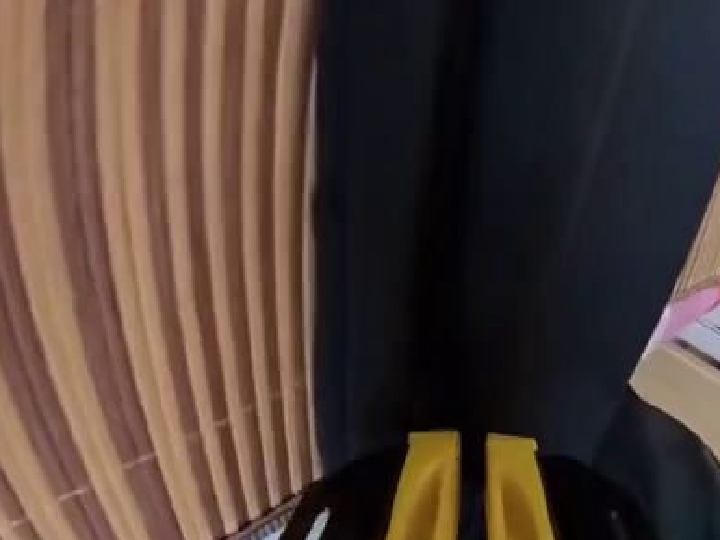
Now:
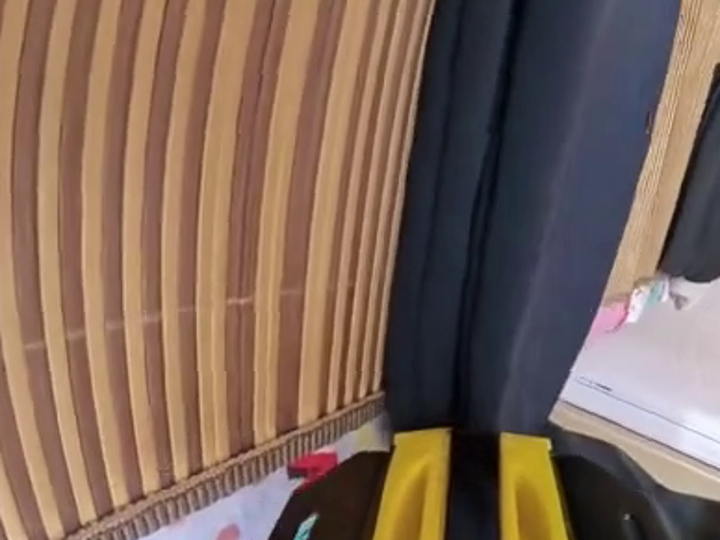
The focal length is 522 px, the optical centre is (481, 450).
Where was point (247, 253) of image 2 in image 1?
[75, 459]
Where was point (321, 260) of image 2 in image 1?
[177, 427]
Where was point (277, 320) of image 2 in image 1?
[137, 497]
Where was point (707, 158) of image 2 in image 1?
out of view
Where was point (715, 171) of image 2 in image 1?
out of view
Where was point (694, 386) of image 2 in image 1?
out of view
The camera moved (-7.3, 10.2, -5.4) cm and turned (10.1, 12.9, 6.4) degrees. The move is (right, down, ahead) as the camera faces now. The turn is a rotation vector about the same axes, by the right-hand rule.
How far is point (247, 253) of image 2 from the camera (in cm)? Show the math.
In image 1: (75, 459)
Lens distortion: too large to triangulate
Depth by eye ≈ 15.1 cm
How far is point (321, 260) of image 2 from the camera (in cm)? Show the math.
In image 1: (177, 427)
Lens distortion: too large to triangulate
Depth by eye ≈ 18.3 cm
